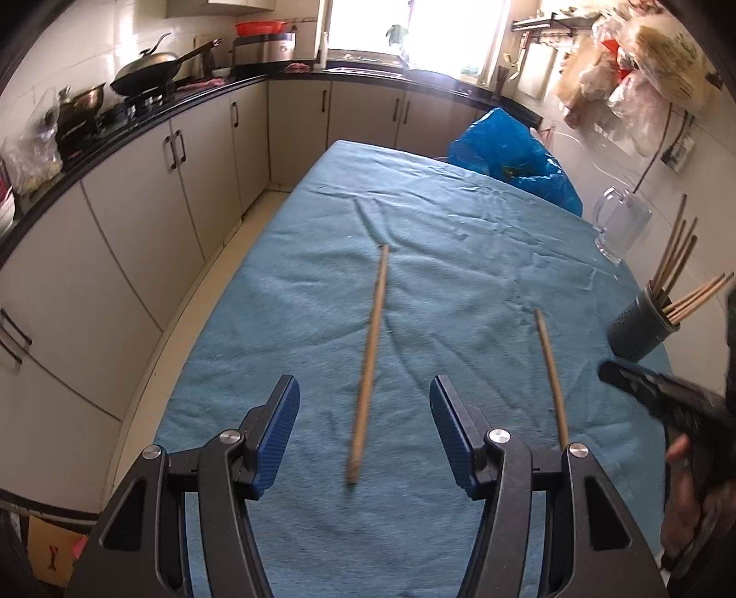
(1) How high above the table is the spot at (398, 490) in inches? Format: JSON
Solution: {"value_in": 0.0}
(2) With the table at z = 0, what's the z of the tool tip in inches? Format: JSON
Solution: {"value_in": 3.1}
